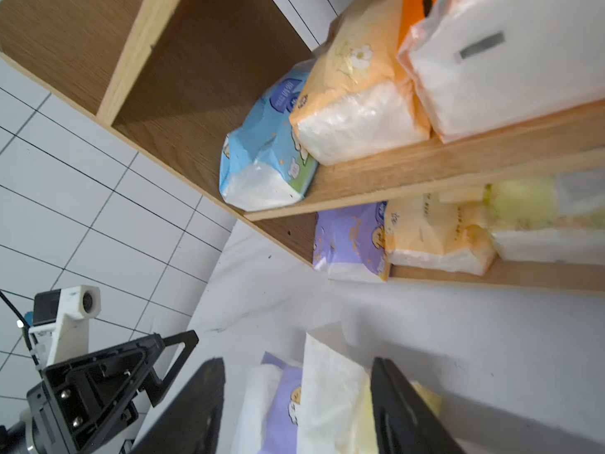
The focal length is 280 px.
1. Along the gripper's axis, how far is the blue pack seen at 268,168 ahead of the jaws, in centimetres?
14.9cm
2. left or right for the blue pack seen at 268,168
Left
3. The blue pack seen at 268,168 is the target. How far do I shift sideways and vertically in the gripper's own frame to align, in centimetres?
Left 2.7cm and up 2.1cm
